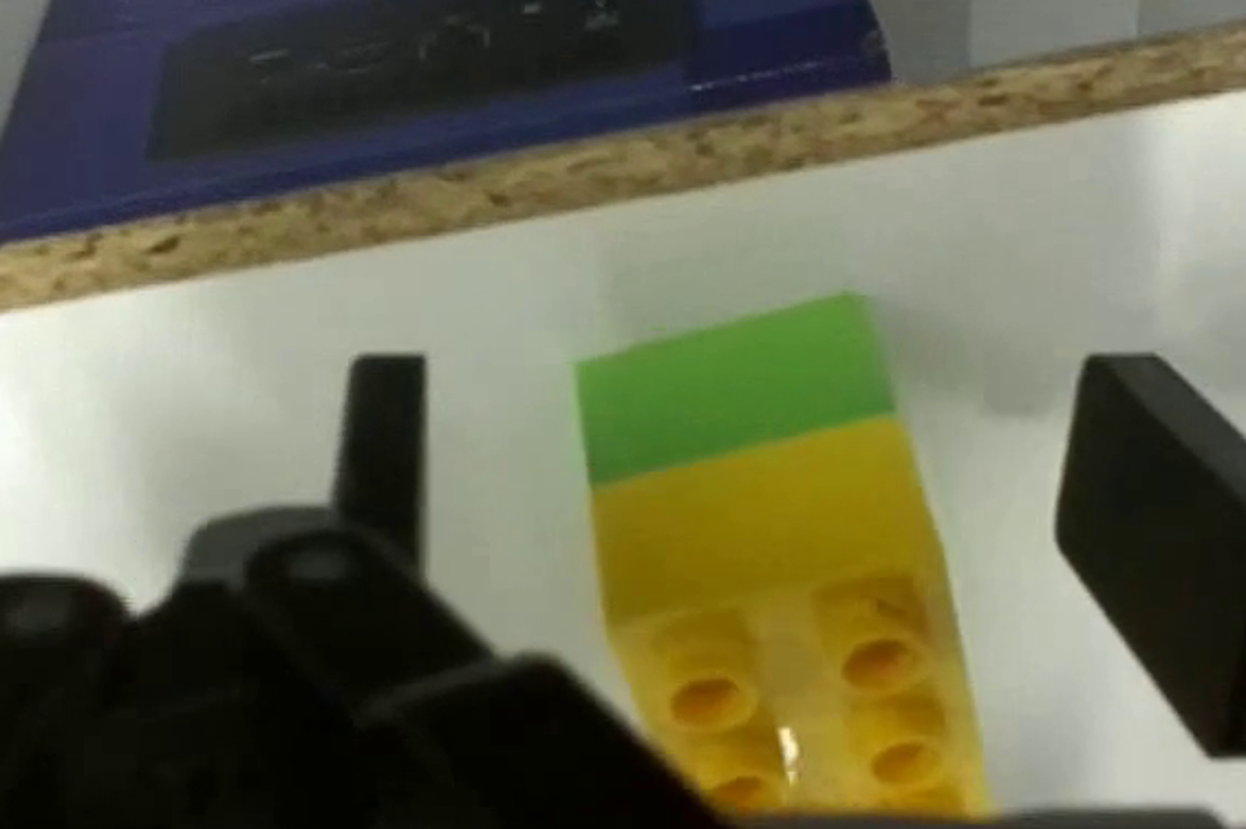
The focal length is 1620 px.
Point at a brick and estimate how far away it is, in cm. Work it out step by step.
Position in the image: (755, 528)
Edges: (603, 614), (942, 546)
Span in pixels = sqrt((942 - 603)**2 + (614 - 546)**2) = 346 px
Physical span ~ 3.1 cm
Depth = focal length * physical span / span in pixels = 1620 * 3.1 / 346 = 14.5 cm
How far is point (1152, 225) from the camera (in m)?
0.16
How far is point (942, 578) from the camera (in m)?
0.14
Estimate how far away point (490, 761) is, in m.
0.09
